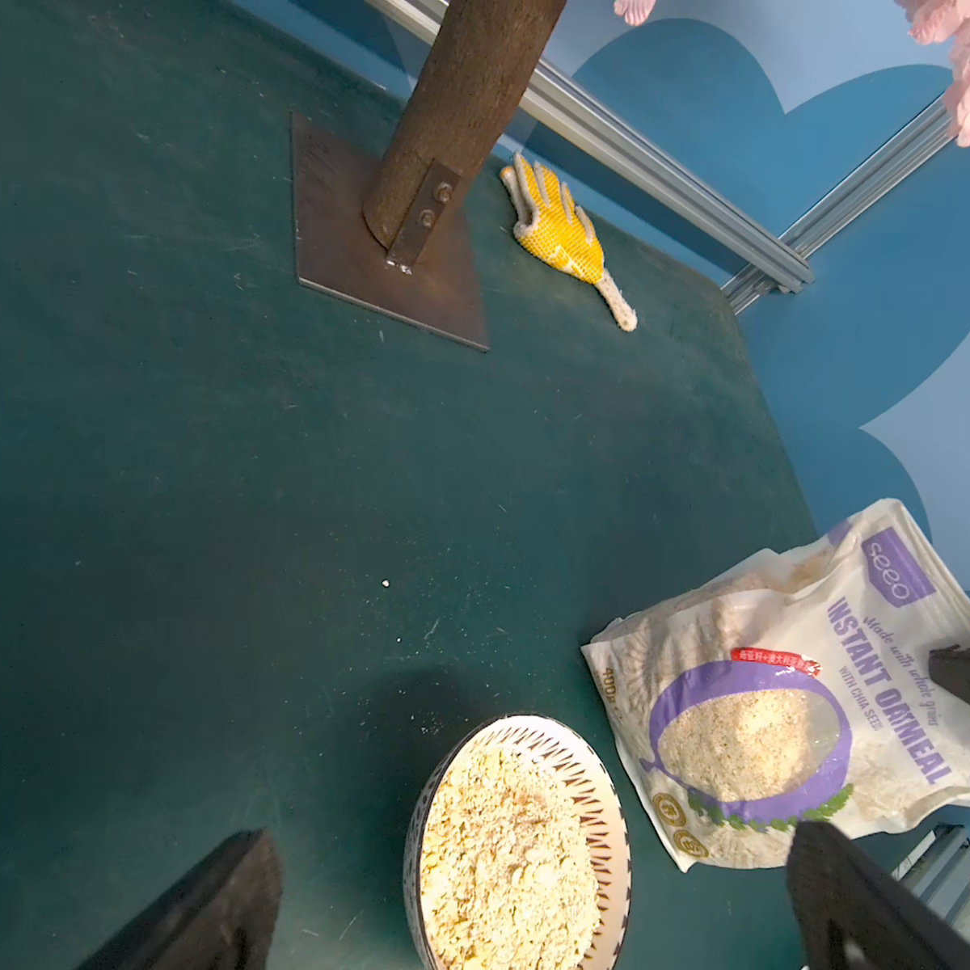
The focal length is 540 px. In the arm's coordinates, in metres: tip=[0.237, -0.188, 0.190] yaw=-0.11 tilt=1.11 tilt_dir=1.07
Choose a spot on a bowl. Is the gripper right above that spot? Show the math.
Bowl: at (541, 739)
Spot straight below the gripper: (263, 846)
Offset right in the picture ≈ 0.105 m
Offset up in the picture ≈ 0.042 m
Picture right, in the arm's axes = (cos(yaw), sin(yaw)) = (cos(-0.11), sin(-0.11)) = (0.994, -0.110)
Picture up, in the arm's axes = (-sin(yaw), cos(yaw)) = (0.110, 0.994)
Move = offset right × picture right + offset up × picture up = 0.105 × (0.994, -0.110) + 0.042 × (0.110, 0.994) = (0.109, 0.030) m
Goal = tip + move = (0.237, -0.188) + (0.109, 0.030) = (0.346, -0.158) m
Length of the move = √(0.109² + 0.030²) = 0.113 m
Lined up (within 0.02 m)? 0.113 ≥ 0.02, so no
